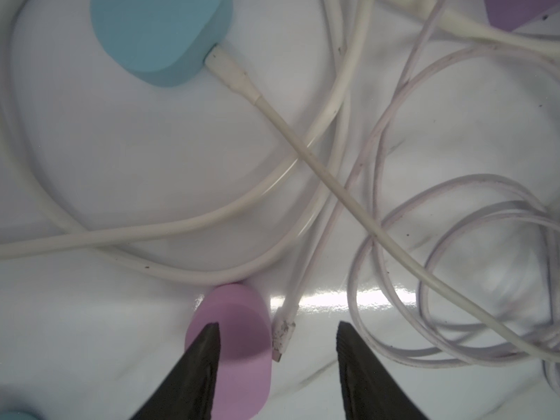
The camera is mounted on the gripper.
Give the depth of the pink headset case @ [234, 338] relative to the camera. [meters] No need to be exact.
It's roughly 0.10 m from the lens.
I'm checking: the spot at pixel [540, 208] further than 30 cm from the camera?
No
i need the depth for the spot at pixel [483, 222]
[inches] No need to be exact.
Roughly 5 in.
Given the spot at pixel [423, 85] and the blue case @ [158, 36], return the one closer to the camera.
The blue case @ [158, 36] is nearer the lens.
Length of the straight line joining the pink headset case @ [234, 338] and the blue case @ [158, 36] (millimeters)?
My estimate is 114 mm.
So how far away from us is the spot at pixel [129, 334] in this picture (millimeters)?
Around 128 mm.
